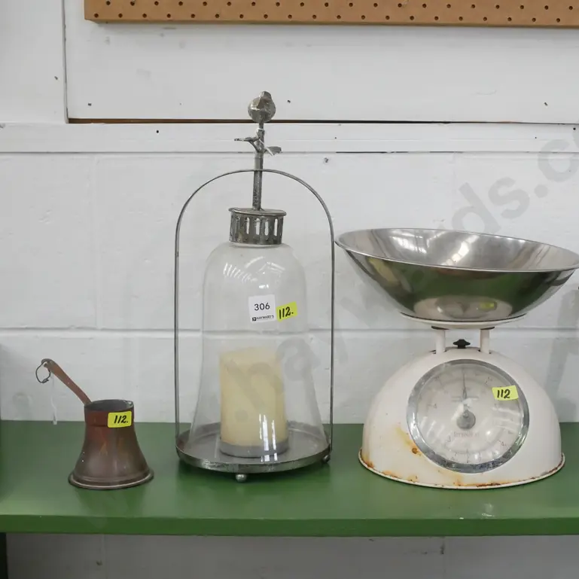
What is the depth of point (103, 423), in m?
1.04
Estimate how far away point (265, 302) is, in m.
1.10
